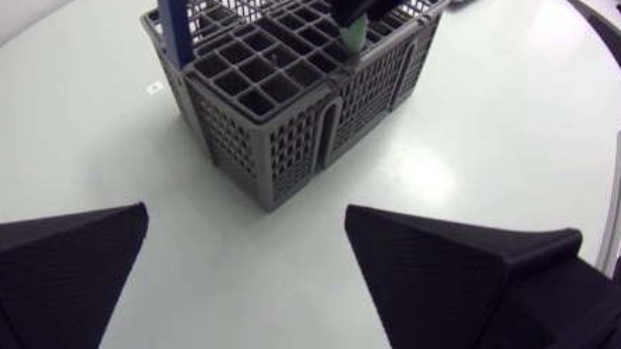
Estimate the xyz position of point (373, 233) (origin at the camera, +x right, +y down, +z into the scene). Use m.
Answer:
(0.021, 0.020, 0.104)

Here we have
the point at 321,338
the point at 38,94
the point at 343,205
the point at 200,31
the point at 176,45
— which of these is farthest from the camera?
the point at 38,94

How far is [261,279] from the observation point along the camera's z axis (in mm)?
227

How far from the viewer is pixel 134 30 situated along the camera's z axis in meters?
0.360

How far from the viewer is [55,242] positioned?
53 mm

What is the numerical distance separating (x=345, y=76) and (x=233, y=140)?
78 mm

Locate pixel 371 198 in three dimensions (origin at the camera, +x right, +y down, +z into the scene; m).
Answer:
(0.053, 0.021, 0.267)

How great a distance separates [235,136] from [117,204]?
5.71 inches

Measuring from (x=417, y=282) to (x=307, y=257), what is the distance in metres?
0.164

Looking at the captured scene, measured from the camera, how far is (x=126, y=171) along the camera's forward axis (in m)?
0.258

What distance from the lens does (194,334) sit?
0.201 metres

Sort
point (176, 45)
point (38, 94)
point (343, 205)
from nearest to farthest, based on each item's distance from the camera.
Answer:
point (176, 45), point (343, 205), point (38, 94)

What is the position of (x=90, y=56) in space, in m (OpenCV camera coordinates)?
(-0.296, -0.157, 0.331)

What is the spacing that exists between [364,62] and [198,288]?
0.195 meters

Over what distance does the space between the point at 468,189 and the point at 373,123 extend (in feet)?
0.371

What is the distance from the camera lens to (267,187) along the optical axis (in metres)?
0.212

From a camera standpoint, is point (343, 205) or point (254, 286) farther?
point (343, 205)

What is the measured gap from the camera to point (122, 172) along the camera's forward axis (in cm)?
25.6

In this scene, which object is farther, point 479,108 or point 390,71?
point 479,108

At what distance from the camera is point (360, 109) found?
0.237m

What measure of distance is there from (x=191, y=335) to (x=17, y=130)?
330mm

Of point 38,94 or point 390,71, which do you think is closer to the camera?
point 390,71

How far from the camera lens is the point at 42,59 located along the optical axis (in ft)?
1.070
